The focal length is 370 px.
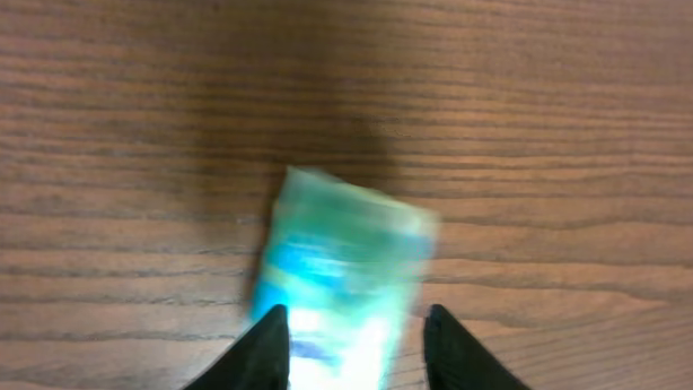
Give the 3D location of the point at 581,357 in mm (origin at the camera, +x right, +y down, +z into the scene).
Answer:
(130, 90, 197)

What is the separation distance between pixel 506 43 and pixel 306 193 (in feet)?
0.40

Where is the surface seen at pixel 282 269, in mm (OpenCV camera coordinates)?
(-26, 30, 150)

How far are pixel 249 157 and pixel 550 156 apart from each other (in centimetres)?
14.9

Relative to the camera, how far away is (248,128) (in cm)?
14.9

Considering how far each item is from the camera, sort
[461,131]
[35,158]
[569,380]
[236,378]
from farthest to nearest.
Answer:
[569,380], [461,131], [35,158], [236,378]

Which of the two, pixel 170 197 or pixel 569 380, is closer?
pixel 170 197

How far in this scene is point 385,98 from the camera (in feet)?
0.53

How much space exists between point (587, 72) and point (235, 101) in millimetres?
179

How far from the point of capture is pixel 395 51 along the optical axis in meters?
0.16

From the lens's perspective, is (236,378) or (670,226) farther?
(670,226)

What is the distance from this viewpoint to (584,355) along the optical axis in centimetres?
19.8

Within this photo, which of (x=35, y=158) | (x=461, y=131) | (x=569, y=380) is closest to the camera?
(x=35, y=158)

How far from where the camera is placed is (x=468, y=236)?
0.18 metres

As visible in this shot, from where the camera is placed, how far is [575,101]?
0.617 feet

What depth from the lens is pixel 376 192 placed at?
164mm

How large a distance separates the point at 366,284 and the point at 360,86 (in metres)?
0.09

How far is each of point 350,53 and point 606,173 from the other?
15.3 cm

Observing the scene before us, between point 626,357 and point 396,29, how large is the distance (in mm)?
222

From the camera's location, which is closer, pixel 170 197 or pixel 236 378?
pixel 236 378

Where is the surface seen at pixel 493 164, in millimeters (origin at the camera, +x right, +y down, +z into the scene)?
(72, -15, 178)

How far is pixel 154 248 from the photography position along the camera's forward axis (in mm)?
142

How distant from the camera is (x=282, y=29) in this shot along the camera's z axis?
0.15 metres
